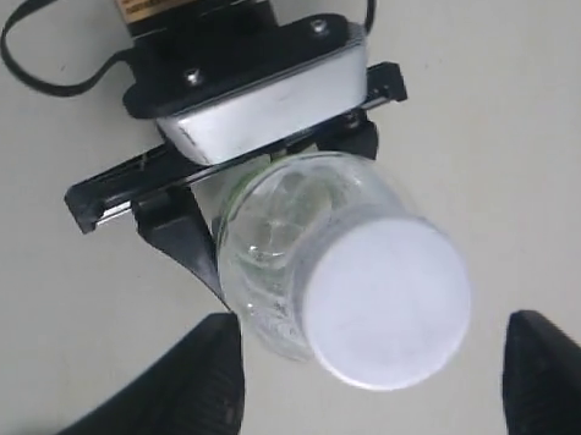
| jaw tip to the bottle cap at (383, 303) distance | 1.3cm |
